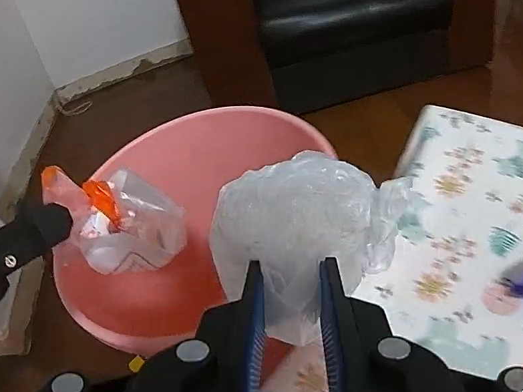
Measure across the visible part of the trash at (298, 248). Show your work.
Real size ≈ 6.0 cm
Endpoints: (273, 336), (326, 156)
Size in pixels = √((326 - 273)² + (336 - 156)²) = 188 px
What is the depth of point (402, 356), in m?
0.076
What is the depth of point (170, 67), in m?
1.727
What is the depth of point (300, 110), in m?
1.202
